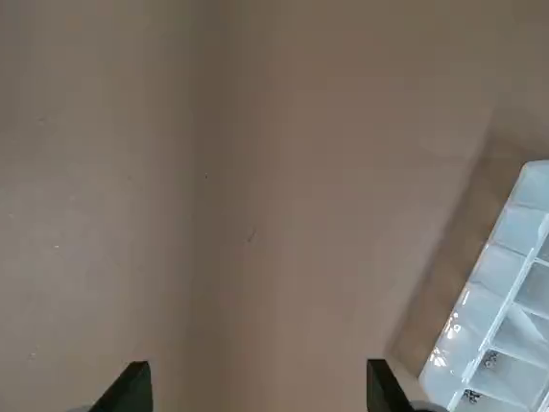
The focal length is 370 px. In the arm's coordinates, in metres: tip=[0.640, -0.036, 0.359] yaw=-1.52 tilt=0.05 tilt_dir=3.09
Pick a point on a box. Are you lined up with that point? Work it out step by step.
Box: pixel (520, 307)
Going straight down, the gripper lands at: (278, 228)
Offset right in the picture ≈ 0.287 m
Offset up in the picture ≈ -0.084 m
Picture right, in the arm's axes = (cos(yaw), sin(yaw)) = (cos(-1.52), sin(-1.52)) = (0.051, -0.999)
Picture up, in the arm's axes = (-sin(yaw), cos(yaw)) = (0.999, 0.051)
Move = offset right × picture right + offset up × picture up = 0.287 × (0.051, -0.999) + (-0.084) × (0.999, 0.051) = (-0.069, -0.291) m
New position = tip + move = (0.640, -0.036) + (-0.069, -0.291) = (0.571, -0.327) m
Length of the move = √((-0.069)² + (-0.291)²) = 0.299 m
Lined up (within 0.02 m)? 0.299 ≥ 0.02, so no
